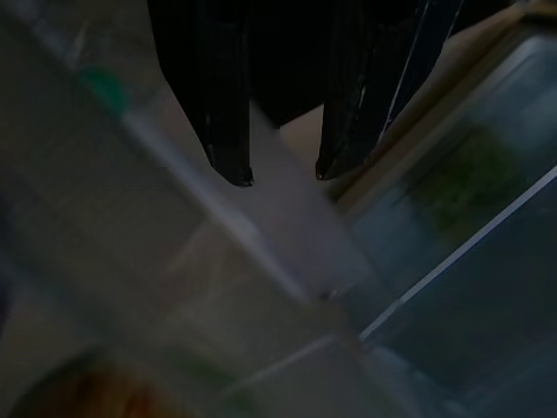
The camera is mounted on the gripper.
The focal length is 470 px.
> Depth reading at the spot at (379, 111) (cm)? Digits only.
8.3
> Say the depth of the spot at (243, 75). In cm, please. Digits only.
8.0
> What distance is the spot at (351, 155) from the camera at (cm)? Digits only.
9.4
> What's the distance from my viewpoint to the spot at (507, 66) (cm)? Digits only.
71.2
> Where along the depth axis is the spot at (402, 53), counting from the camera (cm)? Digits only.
7.4
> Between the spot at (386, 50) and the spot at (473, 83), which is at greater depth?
spot at (473, 83)
